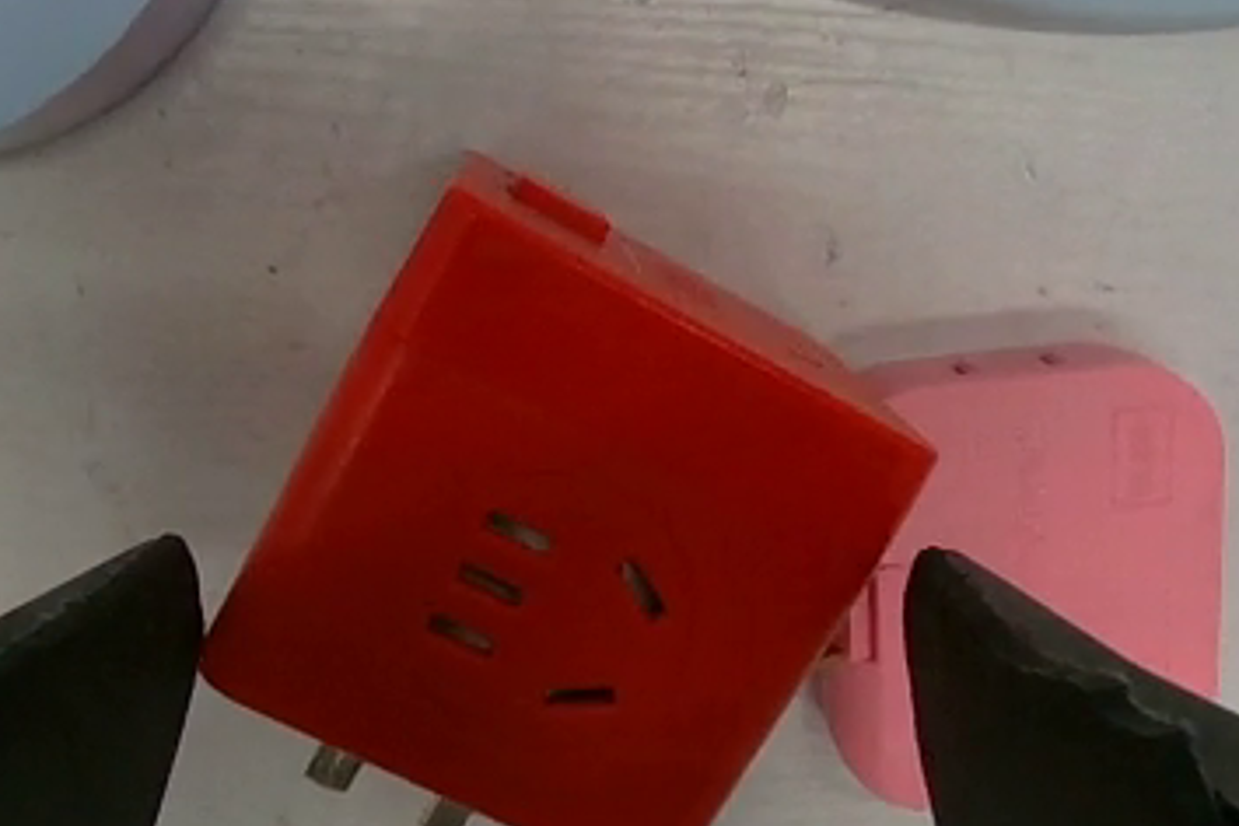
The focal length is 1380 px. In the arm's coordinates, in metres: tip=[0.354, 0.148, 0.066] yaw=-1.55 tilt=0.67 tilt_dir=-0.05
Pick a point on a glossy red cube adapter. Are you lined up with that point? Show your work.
Glossy red cube adapter: at (586, 512)
Going straight down, the gripper lands at: (548, 582)
Offset right in the image ≈ 0.003 m
Offset up in the image ≈ 0.010 m
Image right, in the arm's axes = (cos(yaw), sin(yaw)) = (cos(-1.55), sin(-1.55)) = (0.021, -1.000)
Image up, in the arm's axes = (-sin(yaw), cos(yaw)) = (1.000, 0.021)
Move = offset right · image right + offset up · image up = 0.003 · (0.021, -1.000) + 0.010 · (1.000, 0.021) = (0.010, -0.003) m
Goal = tip + move = (0.354, 0.148) + (0.010, -0.003) = (0.364, 0.145) m
Distance to move = √(0.010² + (-0.003)²) = 0.010 m
Lined up (within 0.02 m)? 0.010 < 0.02, so yes
